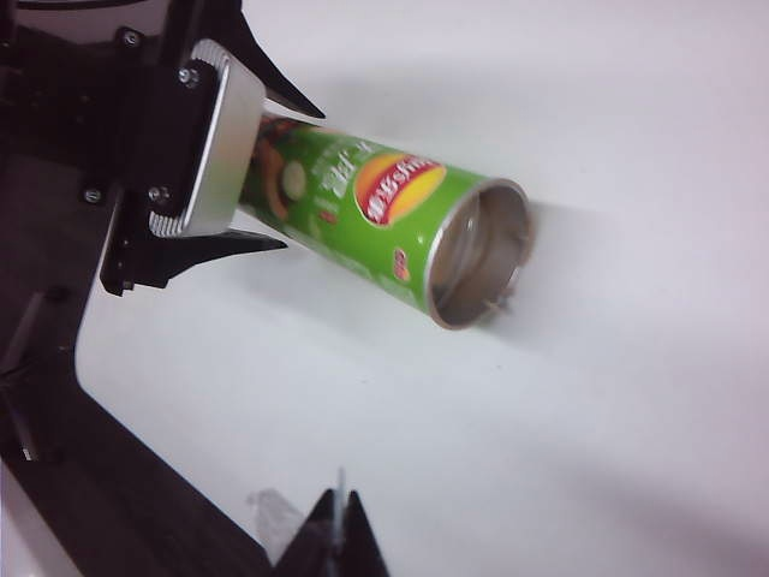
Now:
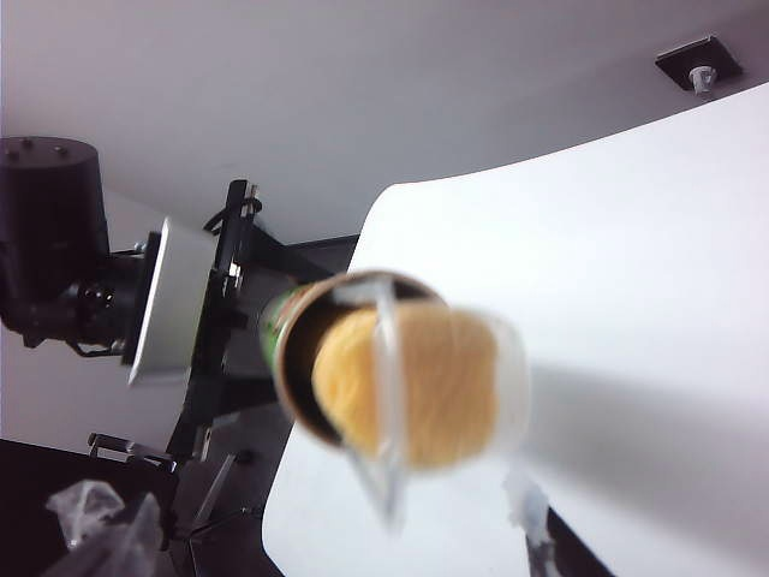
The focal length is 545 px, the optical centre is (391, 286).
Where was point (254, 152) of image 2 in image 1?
out of view
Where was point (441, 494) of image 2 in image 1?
[301, 311]
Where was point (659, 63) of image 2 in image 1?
out of view
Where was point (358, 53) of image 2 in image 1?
out of view
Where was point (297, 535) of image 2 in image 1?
[119, 369]
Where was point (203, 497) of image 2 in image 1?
[9, 337]
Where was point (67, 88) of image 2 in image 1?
out of view
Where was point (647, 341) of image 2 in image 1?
[565, 115]
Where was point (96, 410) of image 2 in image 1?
out of view
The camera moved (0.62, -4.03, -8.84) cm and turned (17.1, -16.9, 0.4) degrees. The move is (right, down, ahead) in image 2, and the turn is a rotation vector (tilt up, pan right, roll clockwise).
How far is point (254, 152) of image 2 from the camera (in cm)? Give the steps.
In image 1: out of view, so can't triangulate
Depth ≈ 162.7 cm
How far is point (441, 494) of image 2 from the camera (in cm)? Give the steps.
In image 1: (301, 311)
Lens distortion: small
Corrected for the turn = (301, 311) rotated by (-17.1, 16.9, -0.4) degrees = (464, 482)
Shift in x = 464 - 441 = 23 px
Pixels from centre = 464 - 391 = 73 px
Depth = (focal length * move right - pixels from centre * move ahead) / shift = (545 * 0.62 - 73 * (-8.84)) / 23 = (337.9 - (-645.32)) / 23 = 983.22 / 23 = 42.7 cm
